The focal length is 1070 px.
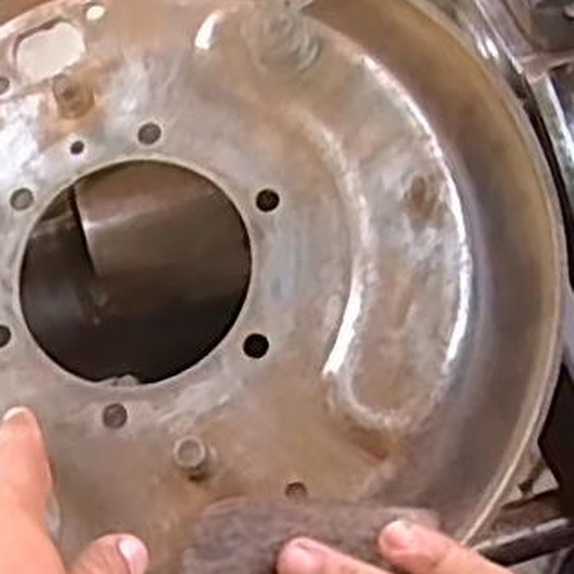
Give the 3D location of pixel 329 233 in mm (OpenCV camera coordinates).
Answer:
(15, -20, 398)

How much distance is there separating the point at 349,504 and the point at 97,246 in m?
0.145

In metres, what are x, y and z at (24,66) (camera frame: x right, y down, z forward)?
(-0.109, -0.092, 0.439)

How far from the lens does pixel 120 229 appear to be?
16.75 inches

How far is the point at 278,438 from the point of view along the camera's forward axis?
1.234ft

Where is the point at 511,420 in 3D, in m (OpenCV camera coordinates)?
(0.076, 0.046, 0.379)

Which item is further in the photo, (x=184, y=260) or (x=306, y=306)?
(x=184, y=260)

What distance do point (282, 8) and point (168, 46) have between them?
5.3cm

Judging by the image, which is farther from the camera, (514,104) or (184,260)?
(184,260)

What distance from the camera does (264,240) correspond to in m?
0.401

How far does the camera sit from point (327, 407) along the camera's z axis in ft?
1.234

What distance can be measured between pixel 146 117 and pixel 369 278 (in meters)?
0.112

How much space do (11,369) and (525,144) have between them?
20.9cm

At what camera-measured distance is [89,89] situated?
431 mm

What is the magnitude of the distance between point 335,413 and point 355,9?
17.0 centimetres

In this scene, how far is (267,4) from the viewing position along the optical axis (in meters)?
0.407

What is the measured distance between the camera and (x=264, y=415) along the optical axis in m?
0.379

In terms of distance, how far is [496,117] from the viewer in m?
0.413

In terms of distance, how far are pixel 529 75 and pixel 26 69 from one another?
0.660 feet

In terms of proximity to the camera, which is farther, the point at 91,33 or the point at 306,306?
the point at 91,33

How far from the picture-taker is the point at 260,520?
36.0cm
